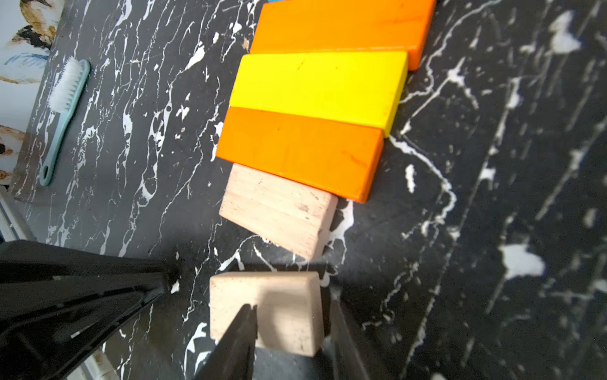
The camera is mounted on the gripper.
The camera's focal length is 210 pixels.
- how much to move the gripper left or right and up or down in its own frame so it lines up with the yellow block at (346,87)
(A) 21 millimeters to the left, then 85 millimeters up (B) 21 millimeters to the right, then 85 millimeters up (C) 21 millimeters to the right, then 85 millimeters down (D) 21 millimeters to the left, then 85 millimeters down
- B
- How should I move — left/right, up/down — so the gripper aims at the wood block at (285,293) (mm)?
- 5 millimeters to the left, then 12 millimeters up
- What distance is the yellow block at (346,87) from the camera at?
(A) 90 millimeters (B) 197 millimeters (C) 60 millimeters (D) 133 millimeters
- A
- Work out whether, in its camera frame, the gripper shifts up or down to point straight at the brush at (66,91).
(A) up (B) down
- A
